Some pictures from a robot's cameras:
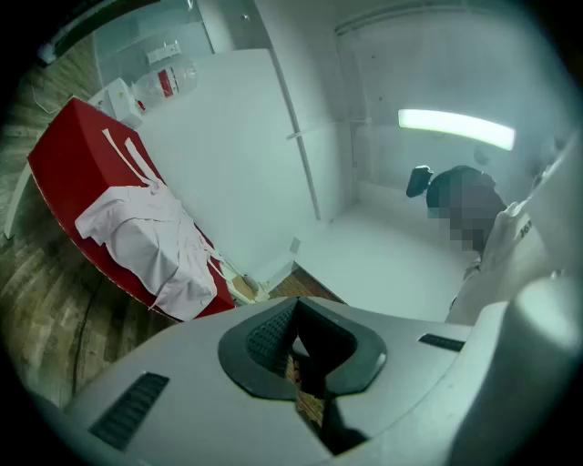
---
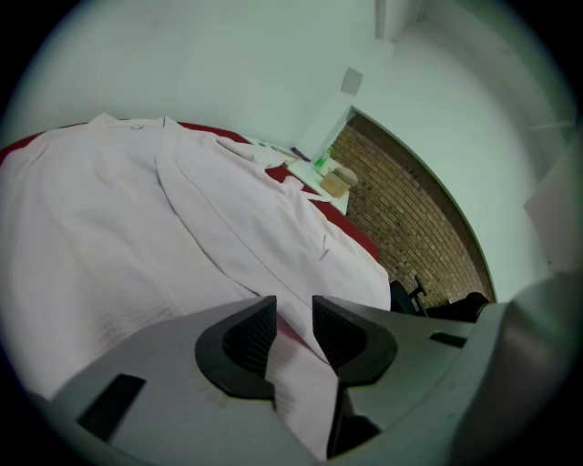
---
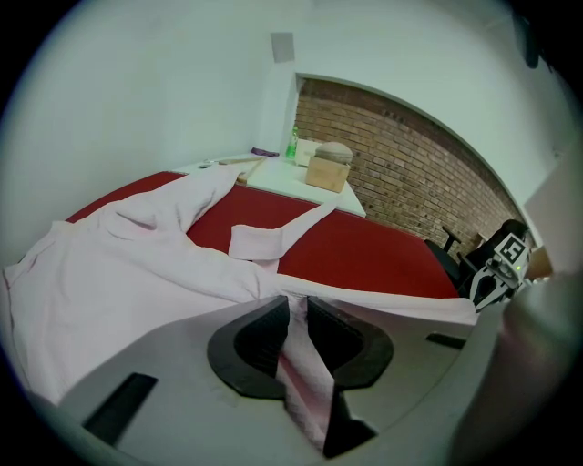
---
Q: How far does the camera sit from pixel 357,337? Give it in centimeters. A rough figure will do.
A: 5 cm
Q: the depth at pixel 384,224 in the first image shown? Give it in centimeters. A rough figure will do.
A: 188 cm
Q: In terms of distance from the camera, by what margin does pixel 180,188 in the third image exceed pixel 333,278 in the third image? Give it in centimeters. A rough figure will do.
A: 9 cm
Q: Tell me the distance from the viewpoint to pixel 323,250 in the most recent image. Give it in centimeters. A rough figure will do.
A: 18 cm
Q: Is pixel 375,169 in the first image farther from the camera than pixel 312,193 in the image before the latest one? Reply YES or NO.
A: YES
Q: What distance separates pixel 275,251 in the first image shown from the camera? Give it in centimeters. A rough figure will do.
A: 183 cm
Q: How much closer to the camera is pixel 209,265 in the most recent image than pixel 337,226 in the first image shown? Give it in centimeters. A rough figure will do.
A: 202 cm
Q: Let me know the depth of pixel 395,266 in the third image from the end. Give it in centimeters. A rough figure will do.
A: 138 cm
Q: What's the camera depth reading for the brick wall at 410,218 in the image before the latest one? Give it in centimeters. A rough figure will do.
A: 117 cm
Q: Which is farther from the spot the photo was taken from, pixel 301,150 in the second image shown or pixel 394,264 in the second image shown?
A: Pixel 394,264 in the second image shown
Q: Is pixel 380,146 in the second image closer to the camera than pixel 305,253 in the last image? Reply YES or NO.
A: NO
